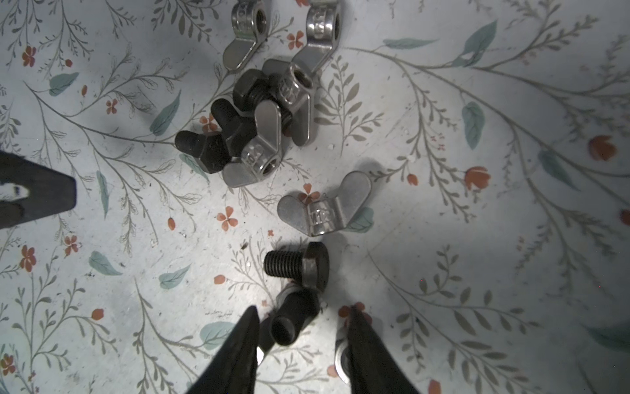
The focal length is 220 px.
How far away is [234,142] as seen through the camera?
12.3 centimetres

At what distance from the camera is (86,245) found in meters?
0.17

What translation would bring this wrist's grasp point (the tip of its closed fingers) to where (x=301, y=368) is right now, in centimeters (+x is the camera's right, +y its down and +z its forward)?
(0.0, 4.3, 3.1)

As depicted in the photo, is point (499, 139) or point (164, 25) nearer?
point (499, 139)

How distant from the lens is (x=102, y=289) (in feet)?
0.52

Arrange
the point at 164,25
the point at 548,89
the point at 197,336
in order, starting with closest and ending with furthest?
the point at 548,89 < the point at 197,336 < the point at 164,25

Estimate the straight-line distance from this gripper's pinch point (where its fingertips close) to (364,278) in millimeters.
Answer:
44

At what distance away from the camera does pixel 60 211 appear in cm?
10.6

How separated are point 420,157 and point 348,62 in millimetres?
67

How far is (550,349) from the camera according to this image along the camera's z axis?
102mm

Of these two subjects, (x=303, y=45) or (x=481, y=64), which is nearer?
(x=481, y=64)

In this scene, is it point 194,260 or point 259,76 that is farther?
point 194,260

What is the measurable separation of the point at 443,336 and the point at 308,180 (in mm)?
103

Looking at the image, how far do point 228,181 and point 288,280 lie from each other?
0.221ft

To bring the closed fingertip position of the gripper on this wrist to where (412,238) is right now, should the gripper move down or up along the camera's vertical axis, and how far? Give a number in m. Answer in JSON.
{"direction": "up", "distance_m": 0.027}

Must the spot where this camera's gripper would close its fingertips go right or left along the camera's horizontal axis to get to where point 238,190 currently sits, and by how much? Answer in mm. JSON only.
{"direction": "left", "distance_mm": 41}

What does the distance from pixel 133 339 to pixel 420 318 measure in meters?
0.18

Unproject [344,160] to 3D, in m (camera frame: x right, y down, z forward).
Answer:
(0.024, -0.017, 0.129)

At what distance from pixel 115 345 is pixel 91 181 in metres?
0.11

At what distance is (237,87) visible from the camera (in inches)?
4.83

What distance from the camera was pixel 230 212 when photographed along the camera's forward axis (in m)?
0.14

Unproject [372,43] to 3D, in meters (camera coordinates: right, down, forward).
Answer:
(0.041, -0.082, 0.130)

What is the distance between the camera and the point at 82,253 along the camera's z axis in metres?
0.17

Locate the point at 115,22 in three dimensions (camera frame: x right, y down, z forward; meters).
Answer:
(-0.149, -0.126, 0.176)

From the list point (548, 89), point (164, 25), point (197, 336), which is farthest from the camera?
point (164, 25)

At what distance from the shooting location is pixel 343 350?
11.2 centimetres
